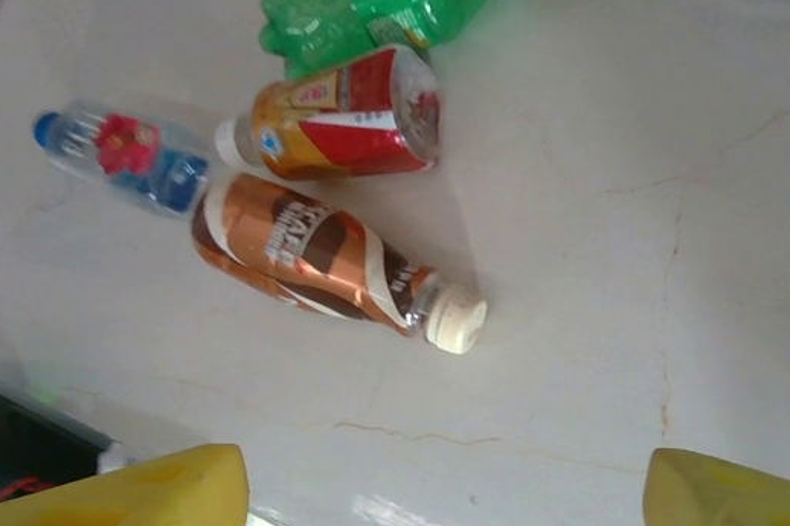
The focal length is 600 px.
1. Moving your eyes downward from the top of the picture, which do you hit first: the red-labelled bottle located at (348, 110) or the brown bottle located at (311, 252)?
The red-labelled bottle.
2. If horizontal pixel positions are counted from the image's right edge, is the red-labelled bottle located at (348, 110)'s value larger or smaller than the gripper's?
Larger.
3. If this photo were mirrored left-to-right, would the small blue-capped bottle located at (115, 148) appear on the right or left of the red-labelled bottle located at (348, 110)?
Right.
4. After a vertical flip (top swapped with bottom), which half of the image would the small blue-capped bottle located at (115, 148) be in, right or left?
Left.
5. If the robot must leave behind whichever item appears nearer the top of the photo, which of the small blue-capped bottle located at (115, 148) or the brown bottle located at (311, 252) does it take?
The brown bottle.
